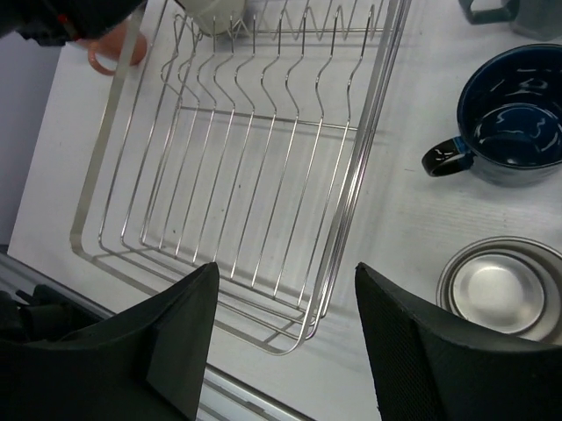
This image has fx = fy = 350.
**Without moving the rack at pixel column 233, row 148, would the gripper need to be moved left to get in line with it?
A: No
B: Yes**
B

**With the rack at pixel column 233, row 148 as the goal, is the required motion of the navy mug at pixel column 507, row 144 to the left or to the right in the image?
A: left
B: right**
A

**In camera depth, does carrying the rack at pixel column 233, row 148 to the navy mug at pixel column 507, row 144 take it farther from the lens or closer to the lens?
A: farther
B: closer**
B

